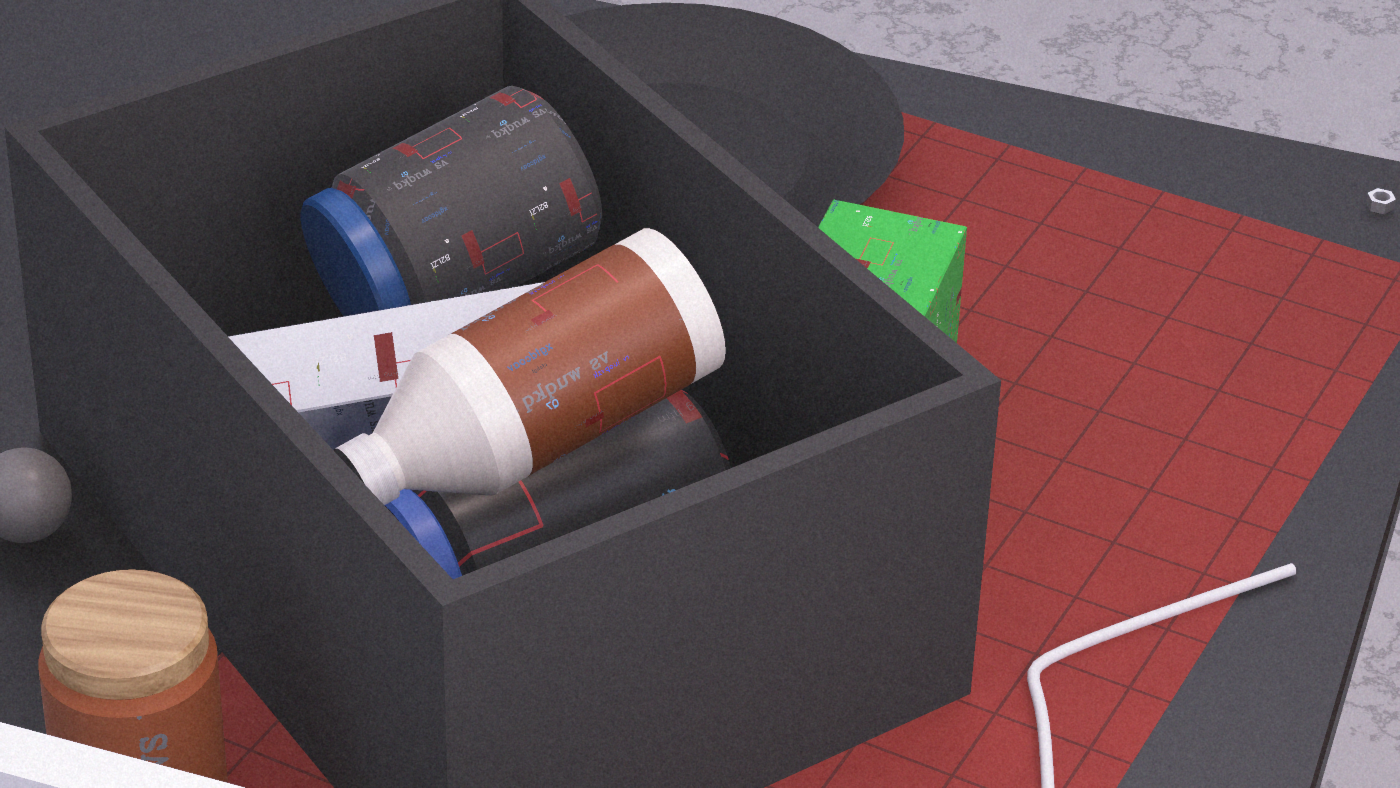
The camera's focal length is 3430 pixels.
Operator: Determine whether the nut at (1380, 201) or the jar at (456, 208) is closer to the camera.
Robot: the jar
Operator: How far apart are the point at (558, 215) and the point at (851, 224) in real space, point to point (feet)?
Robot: 0.6 feet
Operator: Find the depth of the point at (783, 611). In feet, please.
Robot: 4.5 feet
